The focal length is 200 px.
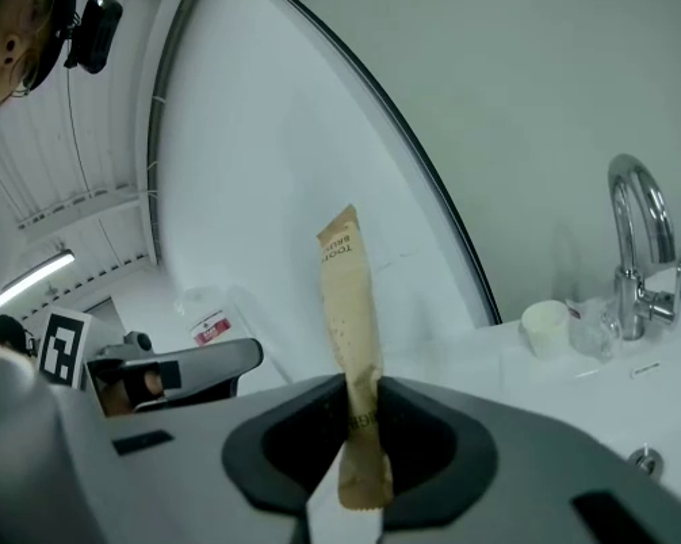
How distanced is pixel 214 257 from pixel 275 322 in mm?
518

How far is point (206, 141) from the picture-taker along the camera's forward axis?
2.298ft

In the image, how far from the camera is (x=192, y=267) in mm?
1429

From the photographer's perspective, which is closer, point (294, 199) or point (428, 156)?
point (428, 156)

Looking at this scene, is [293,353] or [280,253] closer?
[280,253]

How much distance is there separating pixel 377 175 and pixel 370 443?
14.70 inches

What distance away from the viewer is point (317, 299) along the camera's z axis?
0.59m

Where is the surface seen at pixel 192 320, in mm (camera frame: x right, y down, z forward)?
(-700, 217, 868)

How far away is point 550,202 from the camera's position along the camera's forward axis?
258 millimetres

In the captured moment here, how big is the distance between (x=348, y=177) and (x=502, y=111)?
13.21 inches

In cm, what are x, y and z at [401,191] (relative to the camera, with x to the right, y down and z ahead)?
(10.1, -13.9, 32.6)

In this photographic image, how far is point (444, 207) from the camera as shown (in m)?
0.41

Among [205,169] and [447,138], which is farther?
[205,169]

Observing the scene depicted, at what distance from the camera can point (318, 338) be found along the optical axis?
0.67 meters

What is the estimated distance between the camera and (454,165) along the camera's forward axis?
358mm

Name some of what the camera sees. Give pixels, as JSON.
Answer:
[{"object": "tall tan paper toothbrush sachet", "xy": [347, 301]}]

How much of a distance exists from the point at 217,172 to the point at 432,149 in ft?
2.50

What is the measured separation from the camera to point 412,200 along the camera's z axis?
1.051 feet
